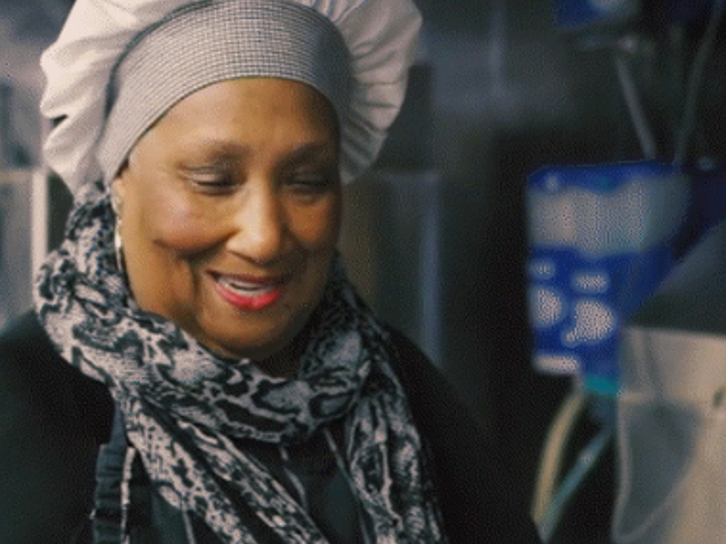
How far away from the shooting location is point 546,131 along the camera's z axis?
8.06ft

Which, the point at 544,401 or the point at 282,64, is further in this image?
the point at 544,401

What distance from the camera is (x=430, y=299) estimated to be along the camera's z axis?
2207 millimetres

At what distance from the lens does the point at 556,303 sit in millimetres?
2217

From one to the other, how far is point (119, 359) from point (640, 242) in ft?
3.94

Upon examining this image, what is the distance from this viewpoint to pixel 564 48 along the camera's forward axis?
243 cm

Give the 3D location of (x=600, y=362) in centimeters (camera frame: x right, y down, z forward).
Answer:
(31, 12, 218)

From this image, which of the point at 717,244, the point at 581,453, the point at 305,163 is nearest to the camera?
the point at 305,163

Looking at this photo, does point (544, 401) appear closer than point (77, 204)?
No

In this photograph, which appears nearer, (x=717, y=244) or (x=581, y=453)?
(x=717, y=244)

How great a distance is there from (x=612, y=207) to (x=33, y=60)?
94cm

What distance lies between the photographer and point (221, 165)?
1.01 meters

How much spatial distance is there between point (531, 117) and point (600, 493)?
1.86ft

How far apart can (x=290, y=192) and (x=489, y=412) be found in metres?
1.46

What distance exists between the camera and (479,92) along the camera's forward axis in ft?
8.57

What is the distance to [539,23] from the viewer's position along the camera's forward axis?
95.9 inches

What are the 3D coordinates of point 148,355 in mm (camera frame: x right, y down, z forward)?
(-139, 54, 1056)

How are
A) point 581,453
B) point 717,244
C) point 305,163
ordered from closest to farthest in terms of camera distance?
1. point 305,163
2. point 717,244
3. point 581,453

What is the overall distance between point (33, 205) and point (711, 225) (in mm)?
1034

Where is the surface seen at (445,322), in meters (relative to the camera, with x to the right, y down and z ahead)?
(0.11, 0.07, 2.28)

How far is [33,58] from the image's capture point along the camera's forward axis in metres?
2.53

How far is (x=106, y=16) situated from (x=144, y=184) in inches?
4.5

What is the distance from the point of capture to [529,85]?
8.07 feet
